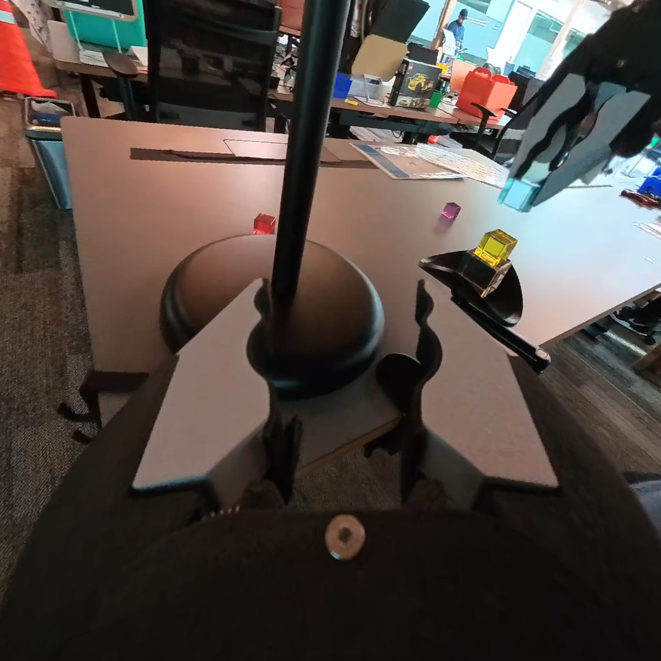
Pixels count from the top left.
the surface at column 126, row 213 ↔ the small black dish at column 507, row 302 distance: 49.6 centimetres
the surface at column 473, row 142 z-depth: 255.3 centimetres
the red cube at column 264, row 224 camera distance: 47.1 centimetres
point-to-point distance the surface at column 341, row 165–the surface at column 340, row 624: 83.2 centimetres
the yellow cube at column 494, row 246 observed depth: 31.1 centimetres
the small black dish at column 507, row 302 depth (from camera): 34.2 centimetres
